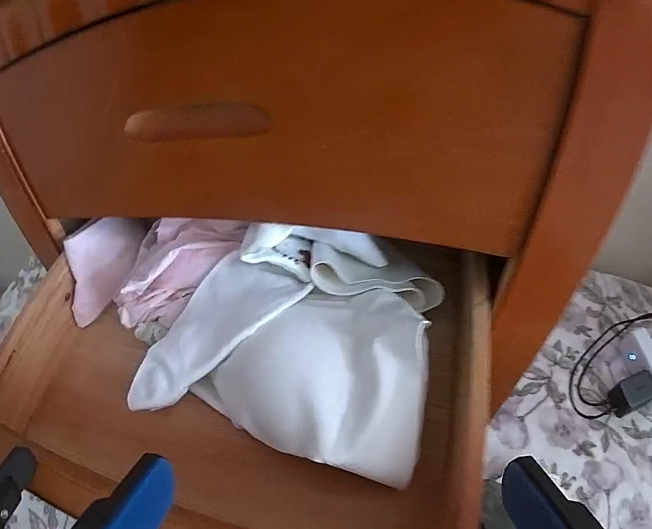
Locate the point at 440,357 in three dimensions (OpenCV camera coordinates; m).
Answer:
(0.089, 0.071, 0.291)

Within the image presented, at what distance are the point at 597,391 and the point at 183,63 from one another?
0.57 meters

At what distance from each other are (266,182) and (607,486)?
19.54 inches

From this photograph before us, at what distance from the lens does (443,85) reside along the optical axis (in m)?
0.17

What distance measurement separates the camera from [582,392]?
0.43m

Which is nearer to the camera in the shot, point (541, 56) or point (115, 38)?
point (541, 56)

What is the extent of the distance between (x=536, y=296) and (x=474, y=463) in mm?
119

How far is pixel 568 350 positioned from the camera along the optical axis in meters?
0.48

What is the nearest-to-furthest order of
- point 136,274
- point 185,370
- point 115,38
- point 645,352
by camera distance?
point 115,38 → point 185,370 → point 136,274 → point 645,352

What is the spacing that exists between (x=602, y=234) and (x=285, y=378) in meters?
0.21

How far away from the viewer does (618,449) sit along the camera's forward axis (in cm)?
36.2

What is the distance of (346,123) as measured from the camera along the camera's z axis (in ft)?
0.64

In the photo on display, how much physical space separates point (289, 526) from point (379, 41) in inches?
10.78

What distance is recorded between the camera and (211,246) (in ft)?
1.01

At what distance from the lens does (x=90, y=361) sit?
0.996 ft

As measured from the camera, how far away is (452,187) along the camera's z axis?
203 mm

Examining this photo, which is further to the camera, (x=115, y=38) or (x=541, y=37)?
(x=115, y=38)

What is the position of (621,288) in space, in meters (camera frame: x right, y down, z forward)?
(0.518, 0.016, 0.555)

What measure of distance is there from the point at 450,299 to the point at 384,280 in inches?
3.16

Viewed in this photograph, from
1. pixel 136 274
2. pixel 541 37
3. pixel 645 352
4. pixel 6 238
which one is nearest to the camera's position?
pixel 541 37

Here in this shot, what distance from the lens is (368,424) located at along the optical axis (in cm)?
20.9

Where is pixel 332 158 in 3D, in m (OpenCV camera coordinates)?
(0.003, -0.058, 0.211)

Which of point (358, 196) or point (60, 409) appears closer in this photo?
point (358, 196)
